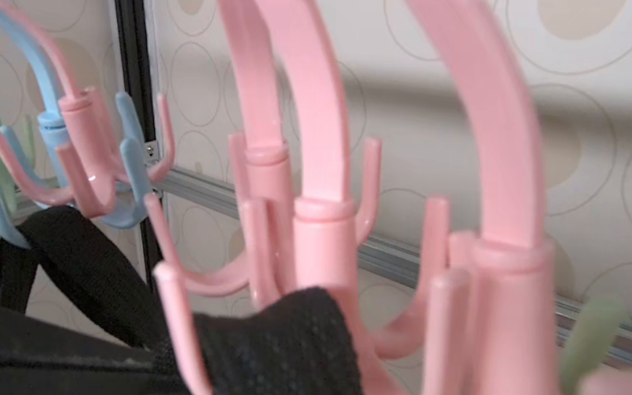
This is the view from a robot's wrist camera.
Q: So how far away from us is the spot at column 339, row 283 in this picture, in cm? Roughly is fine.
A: ~9 cm.
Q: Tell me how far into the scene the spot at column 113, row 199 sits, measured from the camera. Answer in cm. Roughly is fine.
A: ~19 cm.
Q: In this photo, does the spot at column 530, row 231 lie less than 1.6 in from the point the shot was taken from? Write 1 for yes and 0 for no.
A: 0
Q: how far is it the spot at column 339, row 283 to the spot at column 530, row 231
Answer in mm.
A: ~34 mm.
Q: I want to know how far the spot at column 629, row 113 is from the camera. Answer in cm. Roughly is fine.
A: ~40 cm.
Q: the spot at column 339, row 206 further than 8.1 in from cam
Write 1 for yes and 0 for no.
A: 0
